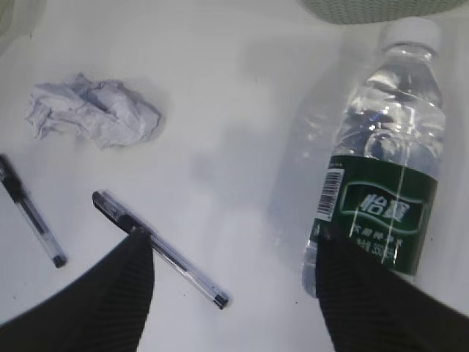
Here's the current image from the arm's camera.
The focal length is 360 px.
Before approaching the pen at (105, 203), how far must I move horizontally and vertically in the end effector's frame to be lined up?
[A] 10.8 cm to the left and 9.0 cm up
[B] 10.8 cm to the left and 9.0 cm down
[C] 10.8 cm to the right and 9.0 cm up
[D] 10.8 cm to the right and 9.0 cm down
[B]
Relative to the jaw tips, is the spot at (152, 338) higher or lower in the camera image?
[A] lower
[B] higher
[A]
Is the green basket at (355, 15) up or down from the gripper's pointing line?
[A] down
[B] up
[B]
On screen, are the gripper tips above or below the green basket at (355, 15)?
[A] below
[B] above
[A]
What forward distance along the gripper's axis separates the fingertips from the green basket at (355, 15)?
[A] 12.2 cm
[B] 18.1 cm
[B]
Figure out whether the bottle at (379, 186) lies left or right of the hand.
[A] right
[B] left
[A]
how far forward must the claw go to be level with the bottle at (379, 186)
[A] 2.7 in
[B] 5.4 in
[A]
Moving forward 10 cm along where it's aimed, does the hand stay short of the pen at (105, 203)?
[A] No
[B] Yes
[B]
